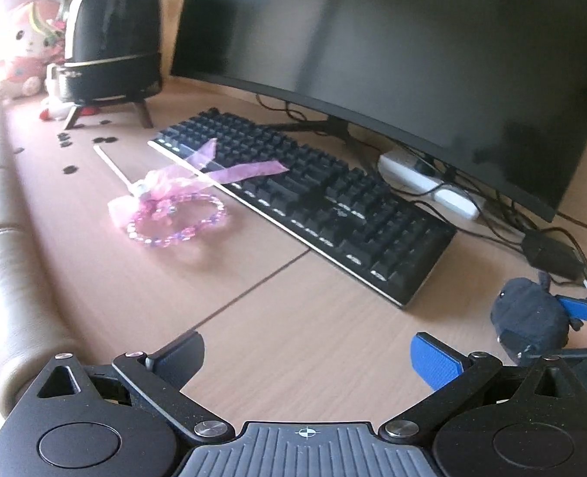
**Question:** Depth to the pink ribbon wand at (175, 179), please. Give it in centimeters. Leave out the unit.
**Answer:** 37.1

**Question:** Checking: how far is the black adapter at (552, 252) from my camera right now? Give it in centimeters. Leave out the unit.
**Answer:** 35.7

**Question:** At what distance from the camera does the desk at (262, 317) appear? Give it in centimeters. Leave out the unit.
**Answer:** 26.2

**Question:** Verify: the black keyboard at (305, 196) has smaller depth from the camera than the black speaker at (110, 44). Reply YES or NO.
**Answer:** YES.

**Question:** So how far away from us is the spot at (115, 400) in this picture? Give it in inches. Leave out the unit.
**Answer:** 3.2

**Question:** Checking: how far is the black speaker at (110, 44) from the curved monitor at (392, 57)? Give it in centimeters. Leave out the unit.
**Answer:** 48.0

